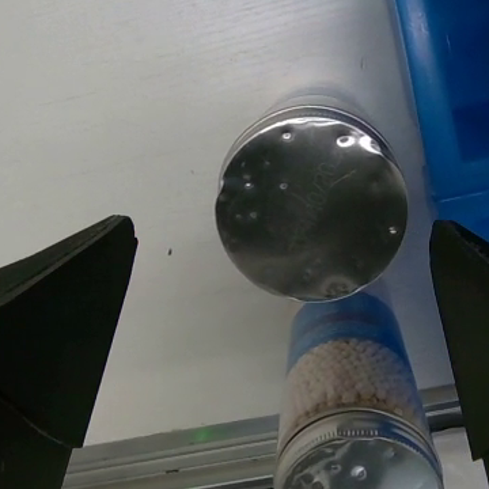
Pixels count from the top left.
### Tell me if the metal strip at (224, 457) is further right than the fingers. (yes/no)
no

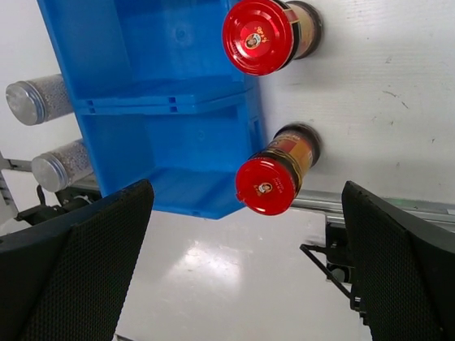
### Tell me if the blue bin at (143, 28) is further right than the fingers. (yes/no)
no

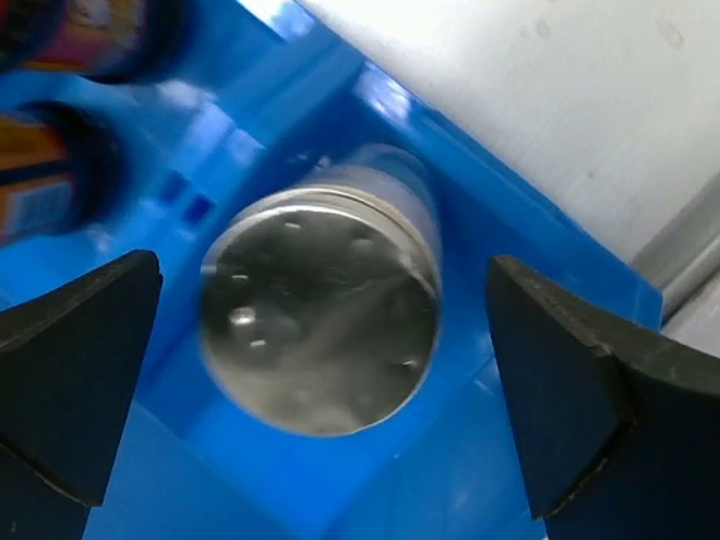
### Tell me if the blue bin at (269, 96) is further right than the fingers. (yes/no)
no

